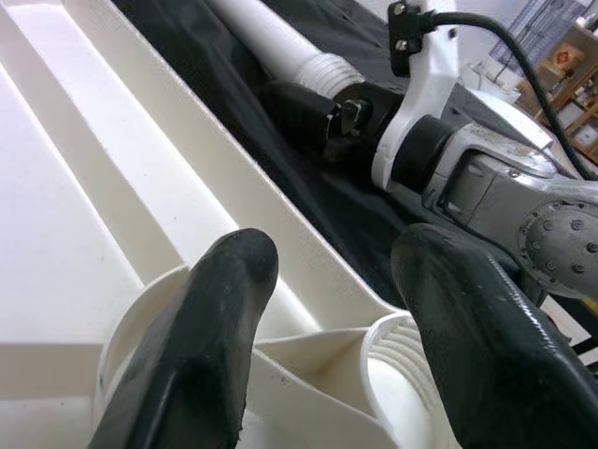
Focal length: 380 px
**How far away does point (140,207) sit from the point where this was shot?**
approx. 0.157 metres

**What's the range from the camera to point (540,234)?**
approx. 0.180 metres

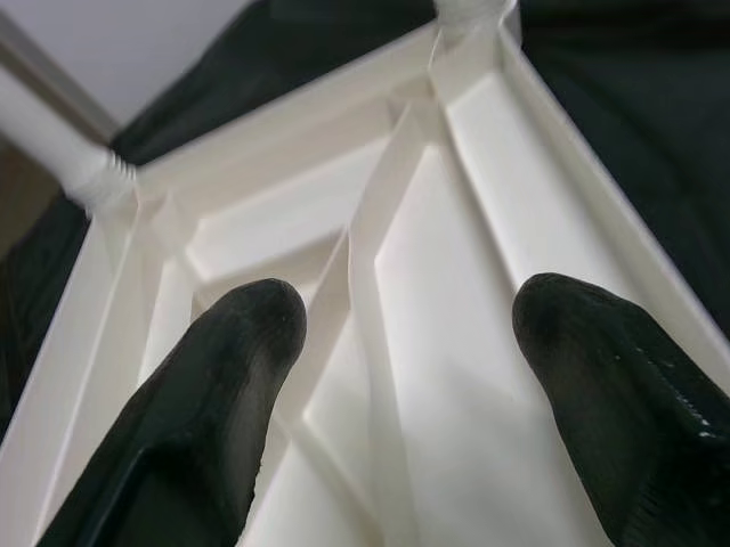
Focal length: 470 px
**How far away does point (546,195) sit from the point where this was shot?**
approx. 0.208 metres

**What's the range from the camera to point (258,268)?**
approx. 0.267 metres

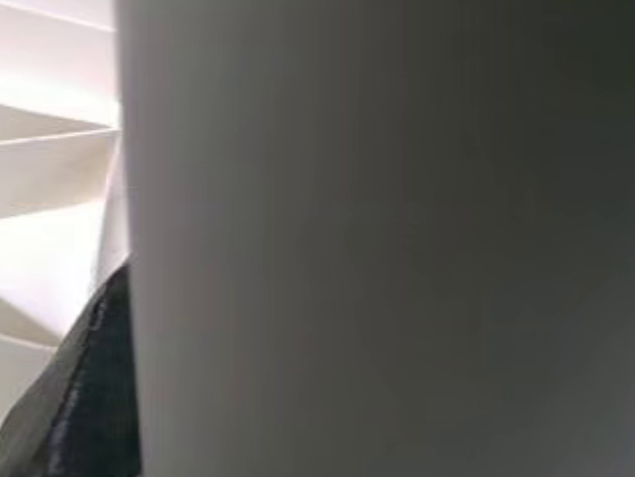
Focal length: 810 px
**How far away does point (335,345) sit from the point where this was shot?**
approx. 0.062 metres

**What's the range from the camera to point (251,329)?**
approx. 0.063 metres

